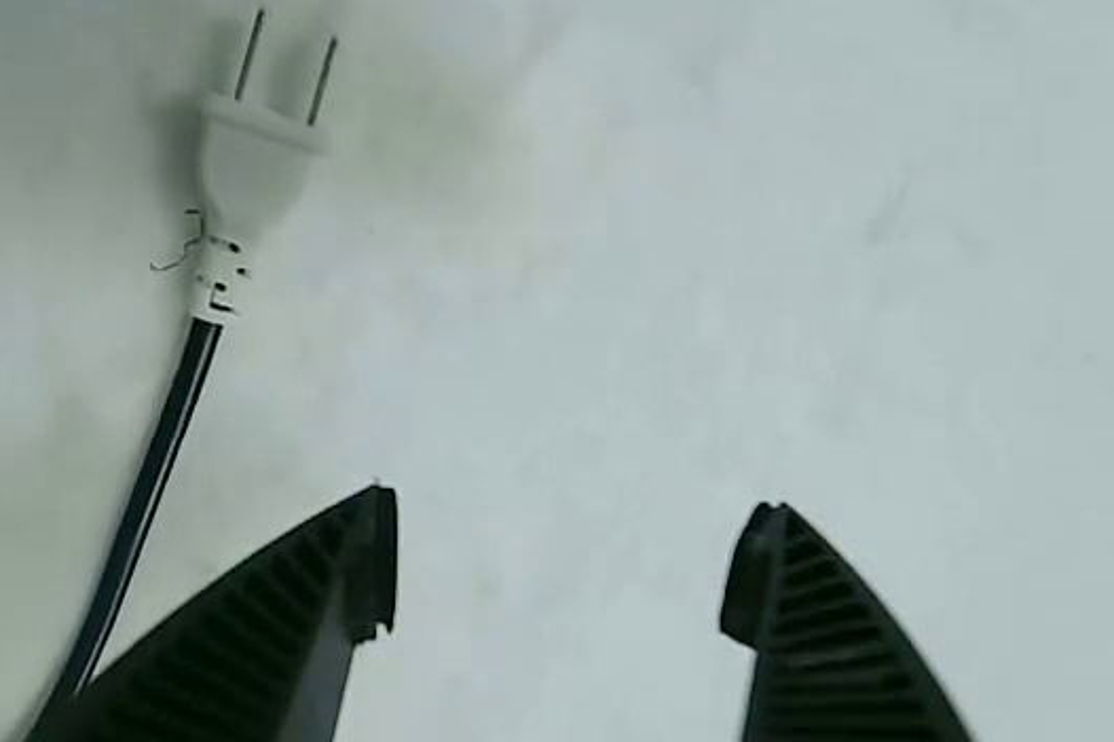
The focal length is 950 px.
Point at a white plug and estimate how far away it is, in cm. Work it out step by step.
Pixel: (261, 151)
Edges: (204, 148), (299, 195)
Size in pixels = sqrt((299 - 204)^2 + (195 - 148)^2) = 106 px
True size: about 1.8 cm
Distance from the camera = focal length * true size / size in pixels = 950 * 1.8 / 106 = 16.1 cm
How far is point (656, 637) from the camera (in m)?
0.207
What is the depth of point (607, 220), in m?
0.187
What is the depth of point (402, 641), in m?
0.196
